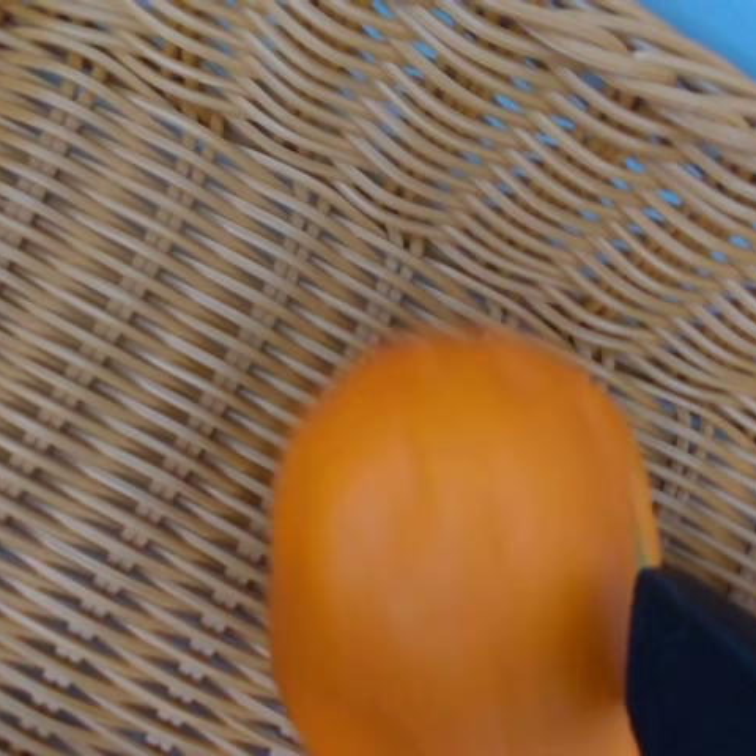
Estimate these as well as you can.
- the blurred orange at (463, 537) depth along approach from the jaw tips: 1.7 centimeters
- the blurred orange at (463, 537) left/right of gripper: right
